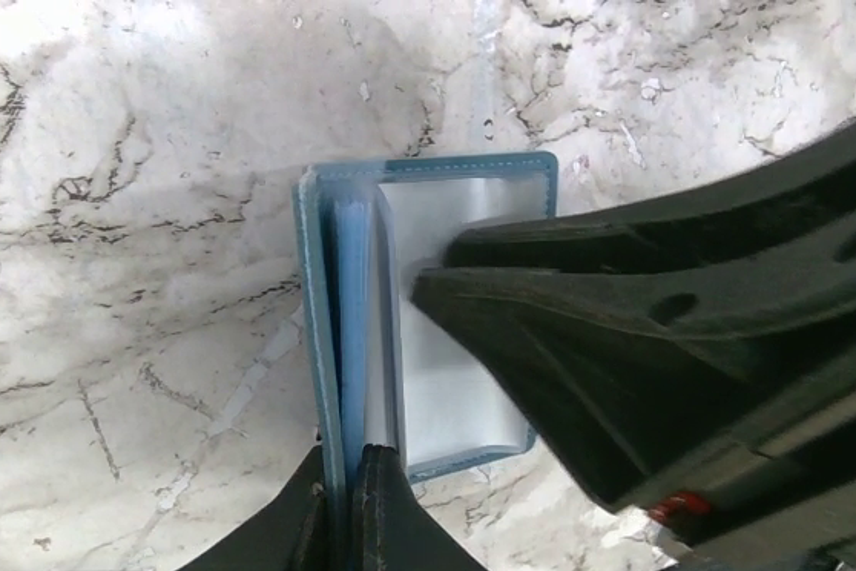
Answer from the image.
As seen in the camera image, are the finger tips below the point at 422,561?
no
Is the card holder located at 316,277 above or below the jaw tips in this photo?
above
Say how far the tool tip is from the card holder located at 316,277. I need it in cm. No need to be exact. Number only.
5
